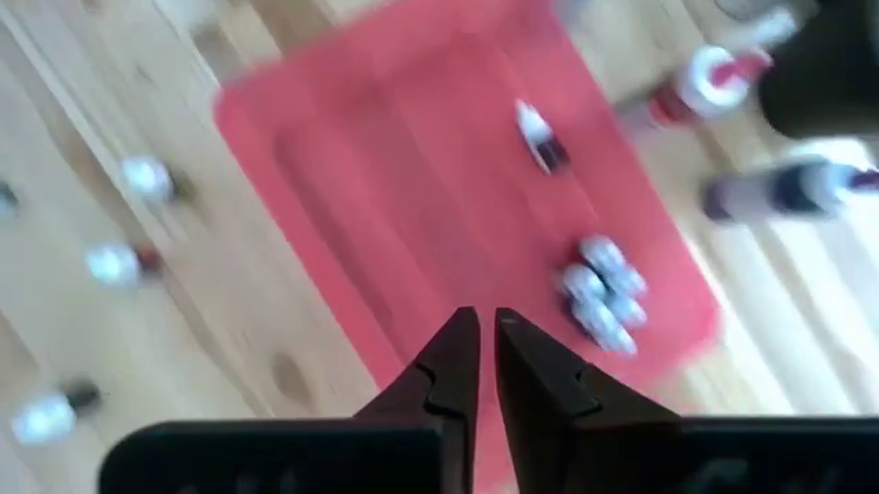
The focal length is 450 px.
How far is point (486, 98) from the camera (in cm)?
30.3
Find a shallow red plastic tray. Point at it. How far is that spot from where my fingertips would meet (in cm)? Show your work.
Where the fingertips would meet: pixel (488, 325), depth ≈ 10.9 cm
Shallow red plastic tray: pixel (429, 221), depth ≈ 29.8 cm
Ahead = object depth - fingertip depth = 29.8 - 10.9 = 18.9 cm
Right of the fingertips ≈ -2.1 cm
Down from the fingertips ≈ -3.7 cm
Total distance = √(ahead² + right² + down²) = √(18.9² + (-2.1)² + (-3.7)²) = 19.4 cm
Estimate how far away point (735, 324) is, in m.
0.33
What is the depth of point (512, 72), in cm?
30.6
